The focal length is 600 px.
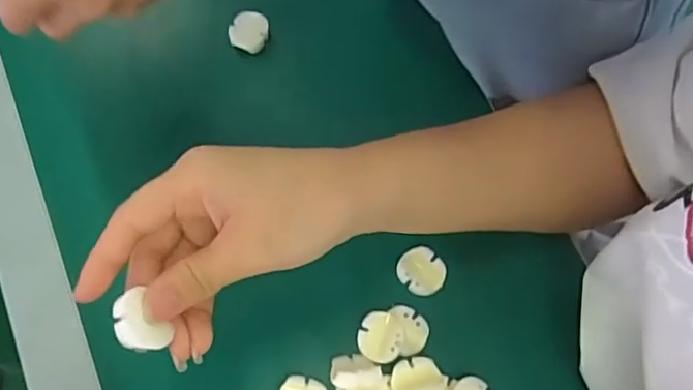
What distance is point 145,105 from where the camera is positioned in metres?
0.418

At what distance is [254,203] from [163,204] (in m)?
0.038

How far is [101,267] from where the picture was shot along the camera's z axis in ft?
0.807

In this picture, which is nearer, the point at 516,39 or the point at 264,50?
the point at 516,39

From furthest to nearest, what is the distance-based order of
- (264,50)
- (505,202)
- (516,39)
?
(264,50) → (516,39) → (505,202)

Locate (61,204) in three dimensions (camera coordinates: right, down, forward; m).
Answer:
(-0.189, 0.006, 0.385)

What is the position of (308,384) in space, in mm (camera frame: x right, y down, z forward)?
(-22, 107, 333)

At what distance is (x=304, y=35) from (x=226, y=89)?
6.7 centimetres

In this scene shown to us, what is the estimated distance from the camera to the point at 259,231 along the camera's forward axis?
0.250 meters

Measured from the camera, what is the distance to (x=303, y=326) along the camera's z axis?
36.0cm

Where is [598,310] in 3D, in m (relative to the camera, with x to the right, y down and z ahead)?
(0.128, 0.060, 0.322)

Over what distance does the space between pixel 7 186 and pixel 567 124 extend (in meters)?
0.360

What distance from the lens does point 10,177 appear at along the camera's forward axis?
1.336ft

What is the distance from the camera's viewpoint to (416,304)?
0.361 metres

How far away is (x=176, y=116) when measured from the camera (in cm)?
42.4

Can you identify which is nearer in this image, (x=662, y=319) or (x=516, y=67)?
(x=662, y=319)

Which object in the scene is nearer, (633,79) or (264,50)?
(633,79)

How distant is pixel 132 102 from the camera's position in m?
0.414

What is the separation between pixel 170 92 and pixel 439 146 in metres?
0.213

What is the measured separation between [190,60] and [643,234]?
30.2 centimetres

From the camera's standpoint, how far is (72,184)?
39.0 centimetres

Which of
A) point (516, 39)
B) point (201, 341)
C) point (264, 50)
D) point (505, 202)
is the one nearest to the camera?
point (201, 341)

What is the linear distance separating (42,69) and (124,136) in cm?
7.1
